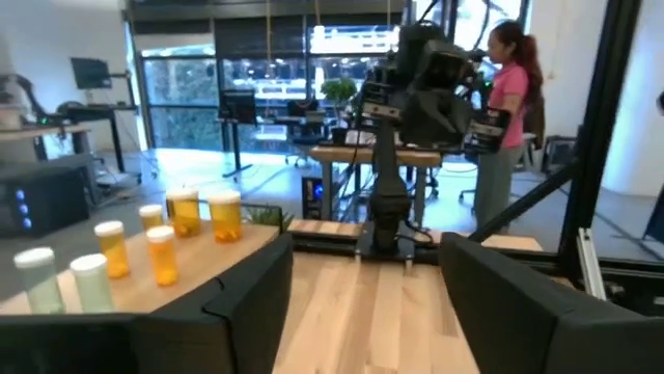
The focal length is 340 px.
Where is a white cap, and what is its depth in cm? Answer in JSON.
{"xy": [160, 234], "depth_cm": 35.6}
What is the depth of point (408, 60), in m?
0.438
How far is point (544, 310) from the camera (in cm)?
6.0
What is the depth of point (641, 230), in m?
2.844
